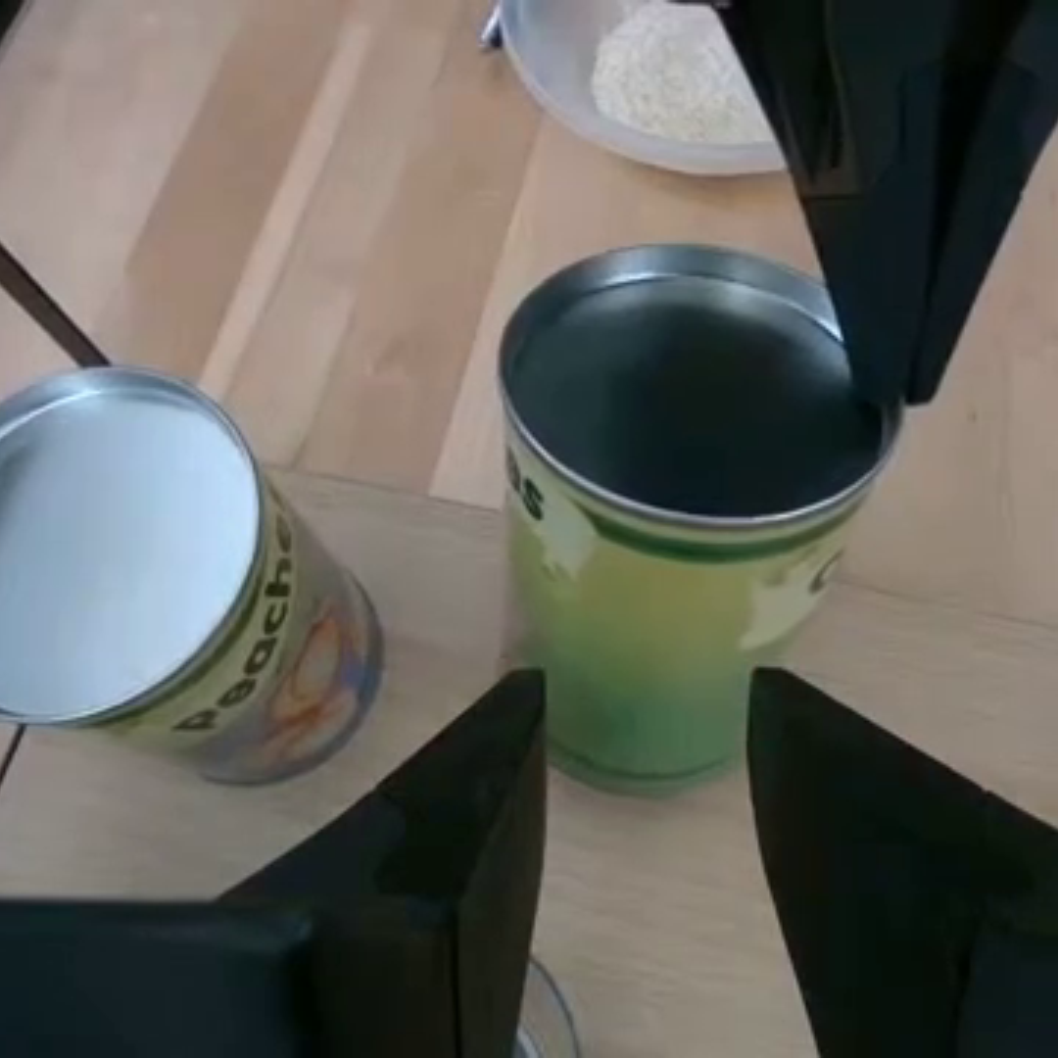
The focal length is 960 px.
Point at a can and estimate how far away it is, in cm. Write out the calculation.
Position in the image: (124, 601)
Edge pixels: (102, 729), (198, 393)
Size in the image = sqrt((198 - 102)^2 + (729 - 393)^2) = 349 px
True size ≈ 6.4 cm
Distance from the camera = focal length * true size / size in the image = 960 * 6.4 / 349 = 17.6 cm
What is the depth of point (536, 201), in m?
0.368
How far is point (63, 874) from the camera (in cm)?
24.3
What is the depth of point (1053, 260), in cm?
34.8
